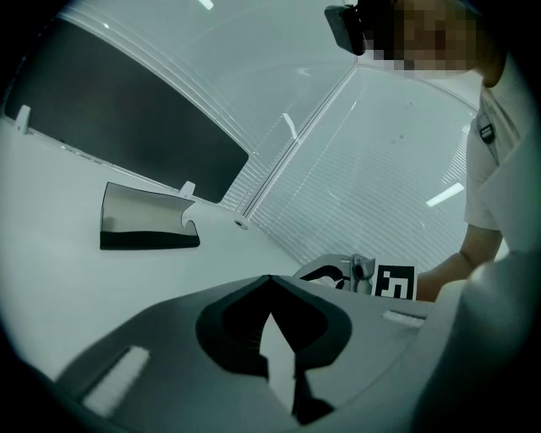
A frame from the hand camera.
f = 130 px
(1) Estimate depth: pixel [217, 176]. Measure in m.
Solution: 0.440 metres
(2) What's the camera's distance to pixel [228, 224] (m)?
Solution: 0.444 metres
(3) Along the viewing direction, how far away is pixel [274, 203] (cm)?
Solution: 68.5 centimetres
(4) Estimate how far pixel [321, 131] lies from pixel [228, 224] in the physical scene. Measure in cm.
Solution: 71.3 centimetres
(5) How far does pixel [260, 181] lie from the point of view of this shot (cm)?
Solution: 68.6 centimetres
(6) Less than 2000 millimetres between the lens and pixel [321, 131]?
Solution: yes
